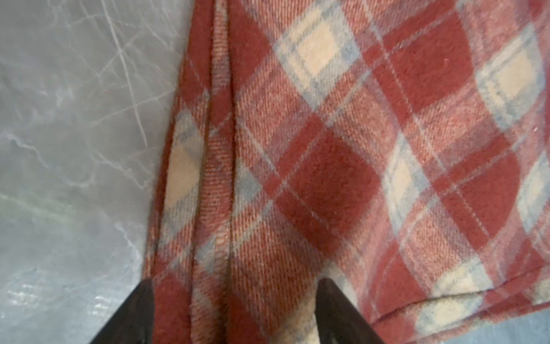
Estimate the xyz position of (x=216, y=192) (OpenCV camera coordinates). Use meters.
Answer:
(-0.030, 0.009, 0.132)

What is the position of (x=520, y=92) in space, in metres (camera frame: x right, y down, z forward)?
(0.141, -0.045, 0.178)

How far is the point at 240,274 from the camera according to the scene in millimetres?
135

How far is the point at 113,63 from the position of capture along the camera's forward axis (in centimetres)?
11.2

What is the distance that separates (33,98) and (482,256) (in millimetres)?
272

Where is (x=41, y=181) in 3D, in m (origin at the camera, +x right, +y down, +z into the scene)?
(-0.100, 0.004, 0.106)

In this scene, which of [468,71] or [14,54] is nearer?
[14,54]

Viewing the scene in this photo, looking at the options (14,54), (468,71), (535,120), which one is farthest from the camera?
(535,120)

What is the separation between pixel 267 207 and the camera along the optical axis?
0.454ft

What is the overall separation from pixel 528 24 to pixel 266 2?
0.145m

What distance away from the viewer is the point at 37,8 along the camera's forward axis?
0.095 metres

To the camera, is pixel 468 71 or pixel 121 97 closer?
pixel 121 97

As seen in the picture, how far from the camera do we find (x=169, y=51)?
122mm

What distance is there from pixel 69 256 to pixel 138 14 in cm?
10.8

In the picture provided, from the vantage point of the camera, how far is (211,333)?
0.135 metres

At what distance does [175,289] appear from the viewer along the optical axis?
0.131 metres

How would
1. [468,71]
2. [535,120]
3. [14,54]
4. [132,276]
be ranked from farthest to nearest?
[535,120]
[468,71]
[132,276]
[14,54]

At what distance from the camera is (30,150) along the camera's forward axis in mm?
102

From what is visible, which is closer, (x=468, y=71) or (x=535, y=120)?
(x=468, y=71)

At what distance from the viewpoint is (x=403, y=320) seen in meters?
0.190

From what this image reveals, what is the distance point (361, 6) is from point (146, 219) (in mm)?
143

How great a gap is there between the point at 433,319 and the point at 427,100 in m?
0.131

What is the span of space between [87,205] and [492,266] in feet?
0.831
